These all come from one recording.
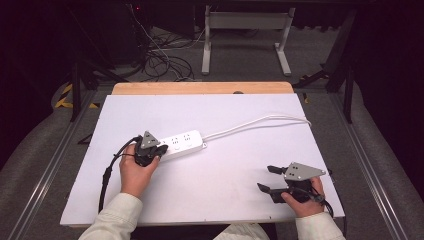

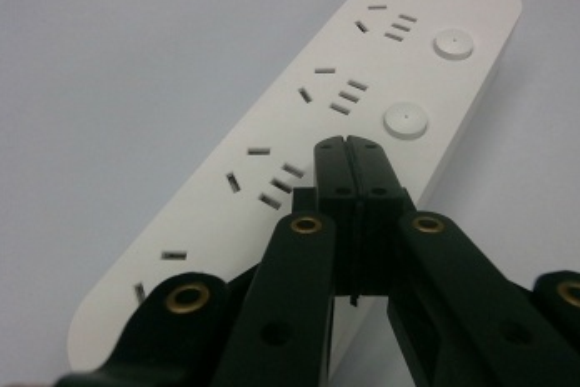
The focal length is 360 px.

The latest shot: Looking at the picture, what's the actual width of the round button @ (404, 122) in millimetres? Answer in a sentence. It's about 14 millimeters across.
